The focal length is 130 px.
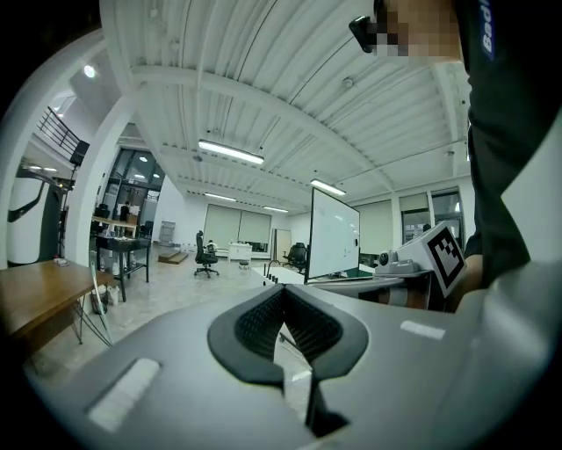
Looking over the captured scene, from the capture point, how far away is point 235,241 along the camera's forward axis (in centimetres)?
540.6

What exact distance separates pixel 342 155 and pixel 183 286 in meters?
4.168

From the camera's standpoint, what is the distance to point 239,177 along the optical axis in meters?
3.812

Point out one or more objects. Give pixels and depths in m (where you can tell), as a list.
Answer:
- bench (35, 295)
- whiteboard (335, 233): 1.458 m

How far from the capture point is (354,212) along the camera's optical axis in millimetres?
1846

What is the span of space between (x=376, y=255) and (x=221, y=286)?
4415 millimetres

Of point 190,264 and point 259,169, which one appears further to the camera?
point 190,264

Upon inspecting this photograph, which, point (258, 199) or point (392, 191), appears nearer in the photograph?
point (392, 191)

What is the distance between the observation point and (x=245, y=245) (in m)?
5.693

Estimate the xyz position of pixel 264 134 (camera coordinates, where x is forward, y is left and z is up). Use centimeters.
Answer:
(201.6, 31.0, 146.9)

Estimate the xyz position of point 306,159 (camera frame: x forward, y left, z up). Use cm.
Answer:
(265.9, -51.2, 129.4)

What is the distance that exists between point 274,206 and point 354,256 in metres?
3.893

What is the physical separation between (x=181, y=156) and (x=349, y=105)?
3.289 meters

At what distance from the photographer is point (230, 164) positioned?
9.366 feet

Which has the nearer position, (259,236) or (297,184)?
(297,184)

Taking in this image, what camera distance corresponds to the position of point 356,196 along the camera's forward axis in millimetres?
4073

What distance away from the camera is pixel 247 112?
1586 millimetres

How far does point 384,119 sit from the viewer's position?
1.331 m
